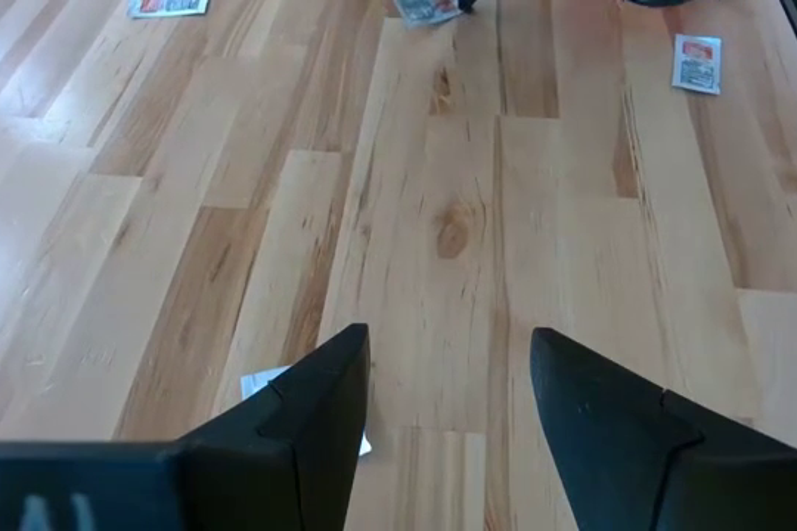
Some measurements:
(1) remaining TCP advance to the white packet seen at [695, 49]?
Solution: 296 mm ahead.
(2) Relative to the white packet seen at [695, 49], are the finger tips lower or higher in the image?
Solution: In the image, the finger tips appear lower than the white packet seen at [695, 49].
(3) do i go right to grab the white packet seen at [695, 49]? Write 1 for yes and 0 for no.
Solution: 1
